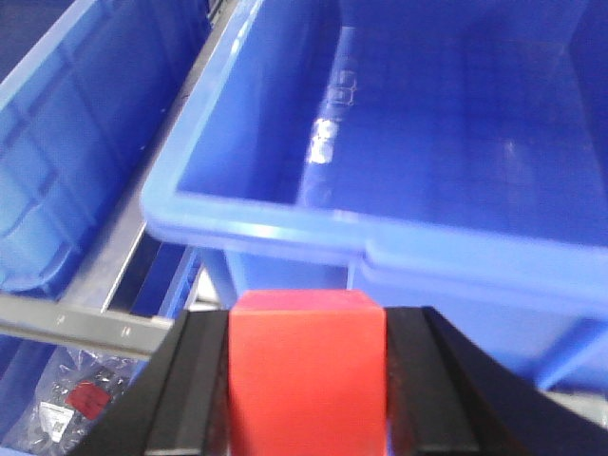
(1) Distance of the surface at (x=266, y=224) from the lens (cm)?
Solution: It's 22.7cm away.
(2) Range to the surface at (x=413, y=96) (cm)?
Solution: Depth: 54.2cm.
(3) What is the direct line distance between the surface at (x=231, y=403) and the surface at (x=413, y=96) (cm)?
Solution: ~50.1cm
